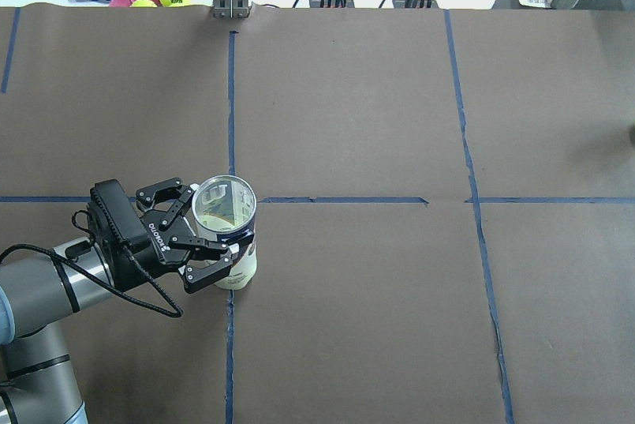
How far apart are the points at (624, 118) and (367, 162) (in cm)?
46.1
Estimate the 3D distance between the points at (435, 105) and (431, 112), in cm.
1.6
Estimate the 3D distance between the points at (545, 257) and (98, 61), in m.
0.822
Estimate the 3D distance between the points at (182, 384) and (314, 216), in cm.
33.5
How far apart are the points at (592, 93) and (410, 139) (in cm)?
35.0
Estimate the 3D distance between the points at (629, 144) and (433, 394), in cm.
56.5
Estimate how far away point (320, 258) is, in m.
0.861
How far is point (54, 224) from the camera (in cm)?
88.2
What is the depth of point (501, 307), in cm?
83.3
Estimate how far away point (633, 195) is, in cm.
89.9
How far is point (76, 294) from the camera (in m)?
0.582
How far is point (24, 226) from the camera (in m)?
0.878
